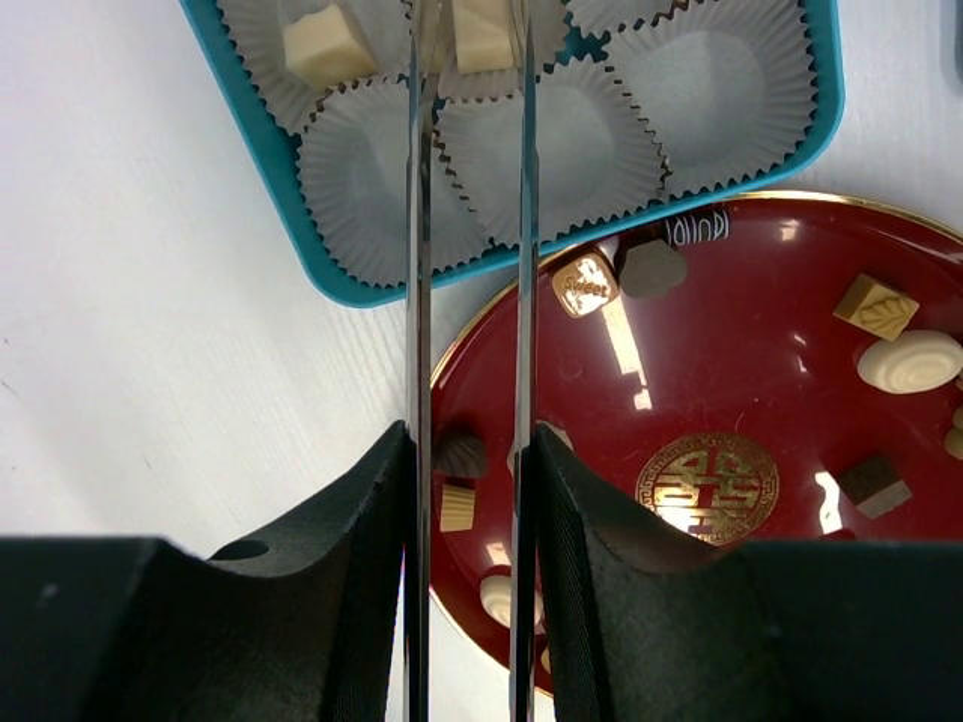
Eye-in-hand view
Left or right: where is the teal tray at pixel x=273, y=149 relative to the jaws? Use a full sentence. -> The lateral correction needed for the teal tray at pixel x=273, y=149 is to the left.
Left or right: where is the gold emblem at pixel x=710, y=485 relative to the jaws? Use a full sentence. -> The lateral correction needed for the gold emblem at pixel x=710, y=485 is to the right.
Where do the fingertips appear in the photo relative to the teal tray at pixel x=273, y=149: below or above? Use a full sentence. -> In the photo, the fingertips are below the teal tray at pixel x=273, y=149.
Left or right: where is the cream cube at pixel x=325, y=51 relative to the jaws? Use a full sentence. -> The lateral correction needed for the cream cube at pixel x=325, y=51 is to the left.
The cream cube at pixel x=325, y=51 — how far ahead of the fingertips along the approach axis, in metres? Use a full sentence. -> The remaining forward travel before the fingers are even with the cream cube at pixel x=325, y=51 is 0.139 metres.
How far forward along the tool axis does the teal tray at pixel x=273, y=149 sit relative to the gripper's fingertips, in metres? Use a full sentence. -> Ignoring sideways offset, the teal tray at pixel x=273, y=149 is ahead of the fingertips along the approach axis by 0.115 metres.
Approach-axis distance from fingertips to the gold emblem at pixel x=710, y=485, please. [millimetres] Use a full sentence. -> Looking down the gripper's axis, the fingertips are behind the gold emblem at pixel x=710, y=485 by 60 millimetres.
